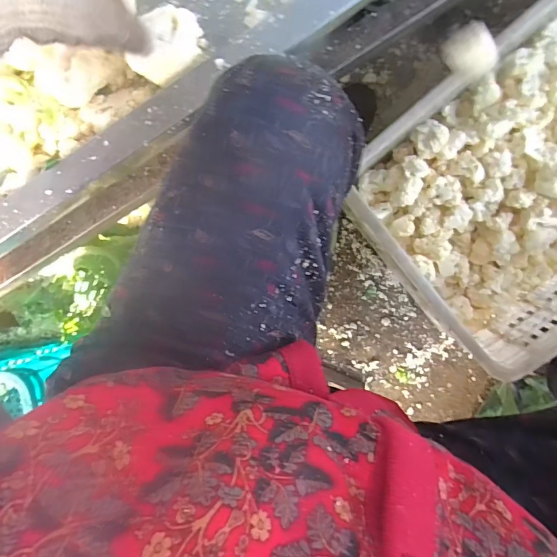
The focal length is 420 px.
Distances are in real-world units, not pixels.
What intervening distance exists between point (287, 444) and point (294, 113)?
8.74 inches

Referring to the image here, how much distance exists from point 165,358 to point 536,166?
0.54 meters

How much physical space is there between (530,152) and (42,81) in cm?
58.6

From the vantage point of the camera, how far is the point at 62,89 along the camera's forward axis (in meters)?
0.38

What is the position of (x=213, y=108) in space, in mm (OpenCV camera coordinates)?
(-48, -125, 309)

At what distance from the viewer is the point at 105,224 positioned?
622mm

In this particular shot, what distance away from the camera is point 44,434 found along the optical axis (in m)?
0.15

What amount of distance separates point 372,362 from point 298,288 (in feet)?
1.66

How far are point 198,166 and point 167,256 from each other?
7.6 cm

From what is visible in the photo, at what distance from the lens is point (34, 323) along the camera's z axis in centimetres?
88.4

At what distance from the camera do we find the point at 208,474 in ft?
0.56

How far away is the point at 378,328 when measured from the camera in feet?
2.67

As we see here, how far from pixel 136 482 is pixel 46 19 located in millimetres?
258

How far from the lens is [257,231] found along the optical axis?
32.7cm

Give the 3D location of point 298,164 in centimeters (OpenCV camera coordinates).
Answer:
(1.5, -8.5, 31.2)

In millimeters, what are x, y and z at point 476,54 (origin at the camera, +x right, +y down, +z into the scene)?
(133, -151, 282)

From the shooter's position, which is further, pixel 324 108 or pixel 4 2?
pixel 324 108

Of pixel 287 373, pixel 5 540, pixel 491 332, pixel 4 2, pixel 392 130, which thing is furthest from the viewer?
pixel 491 332

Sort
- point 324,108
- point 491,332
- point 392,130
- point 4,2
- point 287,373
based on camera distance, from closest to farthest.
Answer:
point 4,2 < point 324,108 < point 287,373 < point 392,130 < point 491,332

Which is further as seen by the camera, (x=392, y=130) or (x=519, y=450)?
(x=392, y=130)

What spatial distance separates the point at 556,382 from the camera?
604 millimetres

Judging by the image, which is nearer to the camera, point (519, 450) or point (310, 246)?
point (310, 246)

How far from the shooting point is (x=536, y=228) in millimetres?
586
